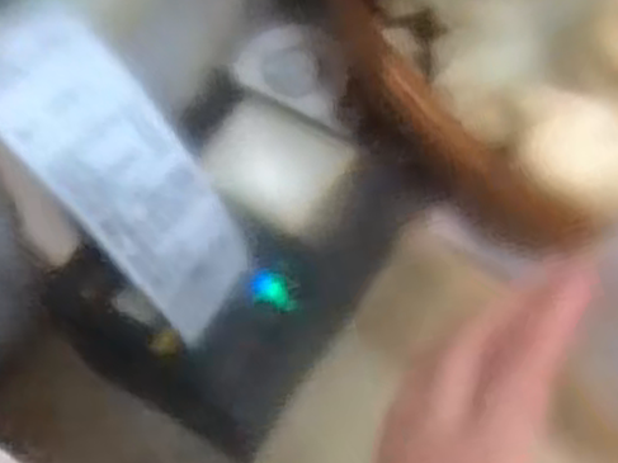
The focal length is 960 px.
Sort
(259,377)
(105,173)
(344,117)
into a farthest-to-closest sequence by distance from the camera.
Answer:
(344,117), (259,377), (105,173)

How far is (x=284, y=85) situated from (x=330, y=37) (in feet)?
0.154

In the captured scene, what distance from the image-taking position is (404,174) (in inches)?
24.40

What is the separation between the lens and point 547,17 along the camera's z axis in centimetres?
57.9

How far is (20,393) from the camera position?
0.561m

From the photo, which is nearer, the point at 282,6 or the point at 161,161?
the point at 161,161

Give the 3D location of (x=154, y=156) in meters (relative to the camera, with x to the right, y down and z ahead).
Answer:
(-0.067, -0.032, 0.413)

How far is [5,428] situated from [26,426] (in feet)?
0.037

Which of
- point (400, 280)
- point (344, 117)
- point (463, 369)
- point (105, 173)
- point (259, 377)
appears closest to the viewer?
point (463, 369)

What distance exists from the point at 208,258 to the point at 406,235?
0.513 ft

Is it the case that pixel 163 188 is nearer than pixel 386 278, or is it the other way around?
pixel 163 188

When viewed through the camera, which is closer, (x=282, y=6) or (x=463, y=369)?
(x=463, y=369)

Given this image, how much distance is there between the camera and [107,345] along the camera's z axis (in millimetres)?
524

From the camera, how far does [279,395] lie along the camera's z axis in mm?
505

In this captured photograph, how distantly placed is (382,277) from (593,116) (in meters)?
0.148

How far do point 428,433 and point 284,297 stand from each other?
0.214 meters

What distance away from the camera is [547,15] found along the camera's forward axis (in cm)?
57.9

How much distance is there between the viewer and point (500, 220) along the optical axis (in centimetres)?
52.1

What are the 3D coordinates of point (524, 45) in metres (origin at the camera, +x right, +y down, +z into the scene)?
(0.132, -0.114, 0.585)

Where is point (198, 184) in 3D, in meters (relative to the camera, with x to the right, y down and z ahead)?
(-0.050, -0.021, 0.435)

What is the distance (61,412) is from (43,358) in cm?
3.4

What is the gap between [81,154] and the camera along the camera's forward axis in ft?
1.285

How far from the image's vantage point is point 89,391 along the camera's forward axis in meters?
0.561
